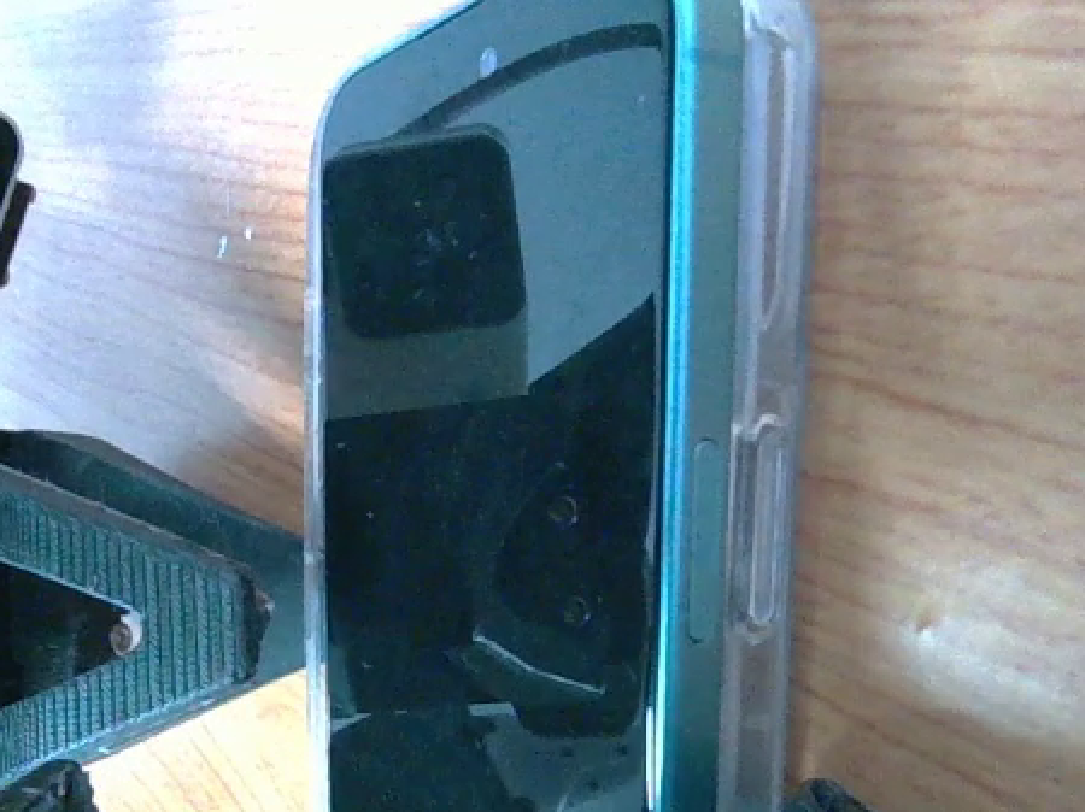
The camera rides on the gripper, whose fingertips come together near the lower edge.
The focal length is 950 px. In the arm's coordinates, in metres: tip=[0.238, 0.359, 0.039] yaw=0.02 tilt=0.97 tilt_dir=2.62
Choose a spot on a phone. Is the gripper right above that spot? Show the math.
Phone: at (555, 304)
Going straight down, the gripper lands at: (517, 784)
Gap right in the image ≈ 0.007 m
Gap up in the image ≈ 0.051 m
Image right, in the arm's axes = (cos(yaw), sin(yaw)) = (cos(0.02), sin(0.02)) = (1.000, 0.020)
Image up, in the arm's axes = (-sin(yaw), cos(yaw)) = (-0.020, 1.000)
Move = gap right × image right + gap up × image up = 0.007 × (1.000, 0.020) + 0.051 × (-0.020, 1.000) = (0.006, 0.051) m
Goal = tip + move = (0.238, 0.359) + (0.006, 0.051) = (0.244, 0.410) m
Length of the move = √(0.006² + 0.051²) = 0.051 m
Lined up (within 0.02 m)? 0.051 ≥ 0.02, so no
